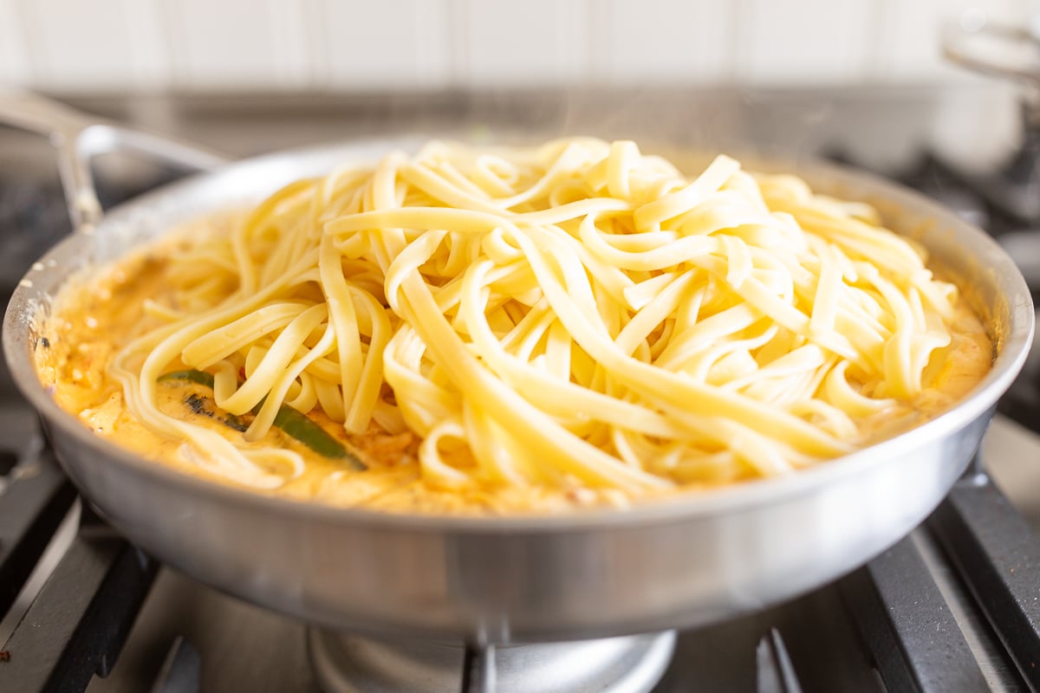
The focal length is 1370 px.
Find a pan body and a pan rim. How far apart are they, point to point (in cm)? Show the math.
Pan body: pixel (527, 553), depth ≈ 36.2 cm
Pan rim: pixel (542, 521), depth ≈ 35.6 cm
Difference in the image plane ≈ 1.0 cm
Depth difference = 36.2 − 35.6 = 0.6 cm
Straight-line distance = √(difference in the image plane² + depth difference²) = √(1.0² + 0.6²) = 1.2 cm
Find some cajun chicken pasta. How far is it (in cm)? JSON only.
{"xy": [516, 334], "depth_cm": 46.1}
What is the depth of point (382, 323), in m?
0.47
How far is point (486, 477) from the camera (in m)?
0.41
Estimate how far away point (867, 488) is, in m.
0.38
